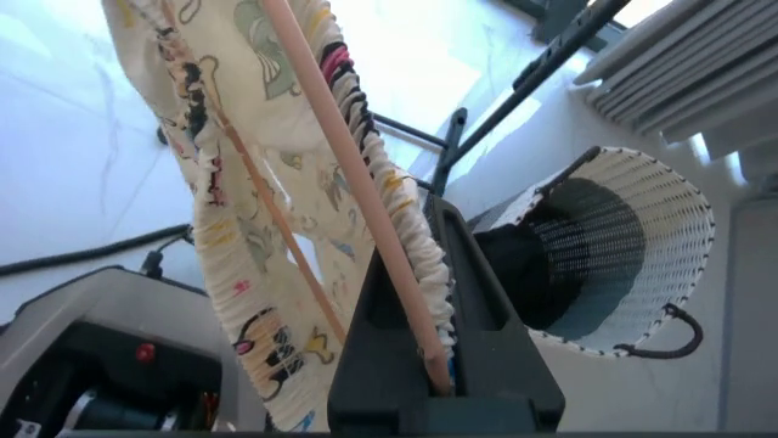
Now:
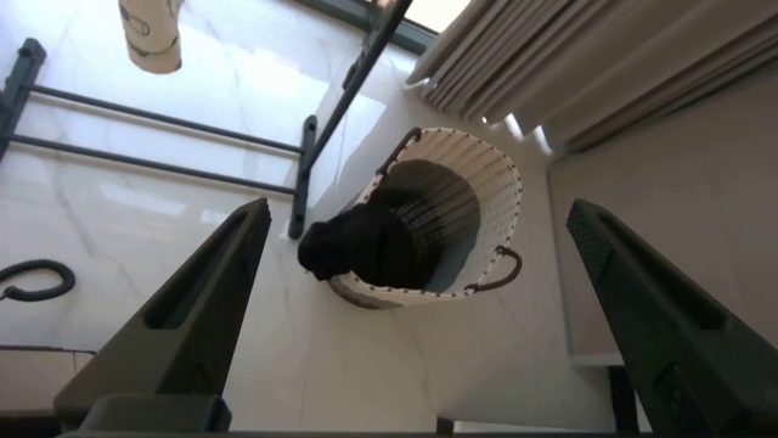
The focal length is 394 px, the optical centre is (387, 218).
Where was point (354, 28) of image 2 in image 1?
[525, 15]
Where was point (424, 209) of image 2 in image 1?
[570, 232]
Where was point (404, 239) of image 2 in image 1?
[538, 259]
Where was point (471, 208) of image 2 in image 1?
[632, 244]
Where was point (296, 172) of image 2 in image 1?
[435, 166]
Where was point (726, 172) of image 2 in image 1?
out of view
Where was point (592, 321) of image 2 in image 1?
[764, 412]
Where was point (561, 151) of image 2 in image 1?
[759, 185]
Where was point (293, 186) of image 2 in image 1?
[430, 181]
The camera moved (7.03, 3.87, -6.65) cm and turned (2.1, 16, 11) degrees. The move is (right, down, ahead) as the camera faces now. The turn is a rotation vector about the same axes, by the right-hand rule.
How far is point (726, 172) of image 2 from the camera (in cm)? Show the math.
Same point in image 1: out of view, so can't triangulate
Depth by eye ≈ 112.0 cm
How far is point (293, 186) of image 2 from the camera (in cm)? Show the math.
Same point in image 1: (430, 181)
Lens distortion: small
With the camera's turn undone = (430, 181) rotated by (-2.1, -16, -11) degrees = (313, 198)
Parallax in x = 313 − 293 = 20 px
Pixels from centre = 313 − 387 = -74 px
Depth = (focal length × move right − pixels from centre × move ahead) / parallax = (394 × 7.03 − (-74) × (-6.65)) / 20 = (2769.82 − 492.1) / 20 = 2277.72 / 20 = 113.9 cm
